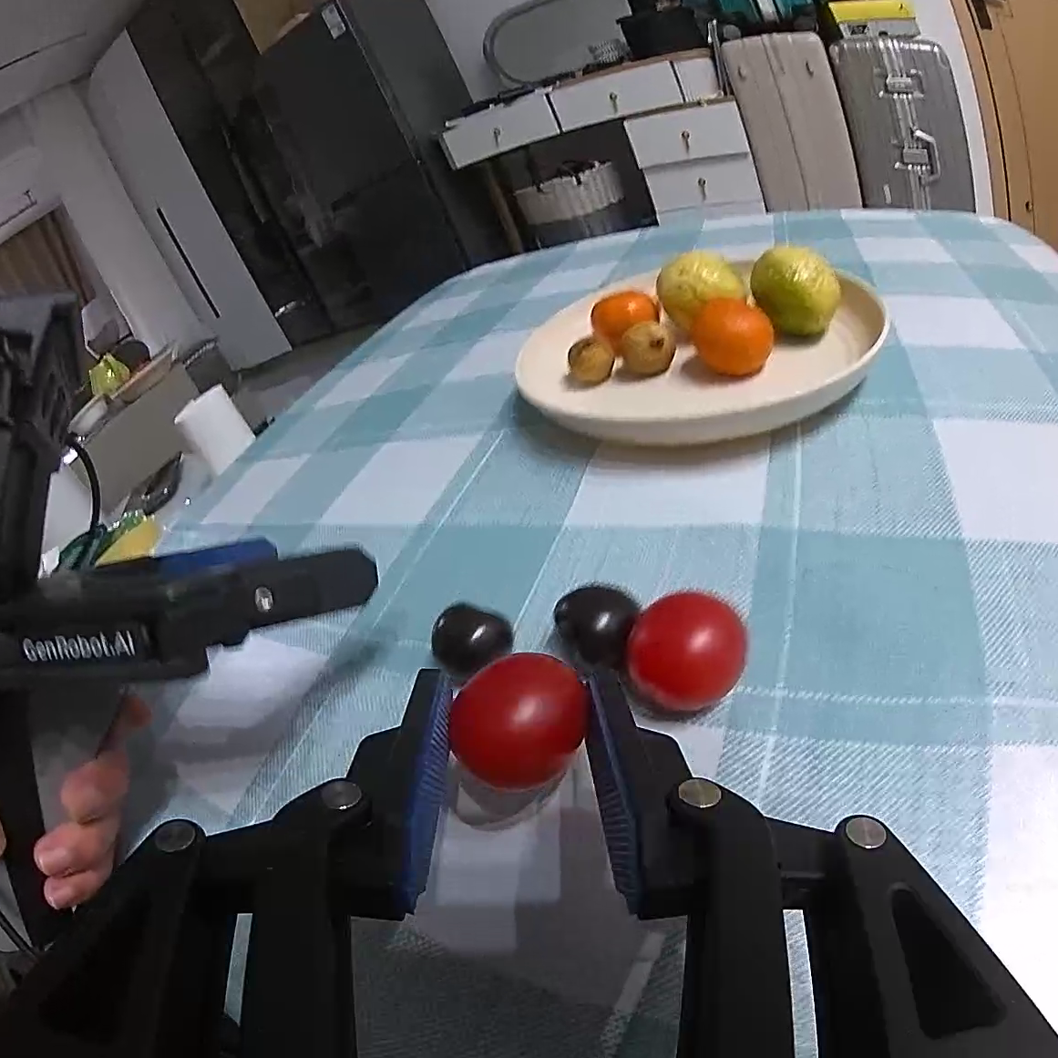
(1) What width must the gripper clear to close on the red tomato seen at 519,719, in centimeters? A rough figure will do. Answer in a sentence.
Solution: The estimated width of the red tomato seen at 519,719 is 3 centimeters.
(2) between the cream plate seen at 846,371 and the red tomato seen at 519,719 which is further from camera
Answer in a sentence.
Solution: When the cream plate seen at 846,371 and the red tomato seen at 519,719 are compared by camera distance, the farther is the cream plate.
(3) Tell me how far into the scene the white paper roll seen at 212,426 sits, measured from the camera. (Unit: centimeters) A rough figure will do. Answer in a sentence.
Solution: The estimated depth of the white paper roll seen at 212,426 from the camera is 58 centimeters.
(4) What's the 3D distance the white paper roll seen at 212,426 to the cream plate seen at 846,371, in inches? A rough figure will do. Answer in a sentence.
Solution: In the real scene, the white paper roll seen at 212,426 and the cream plate seen at 846,371 are separated by 25 inches, point to point.
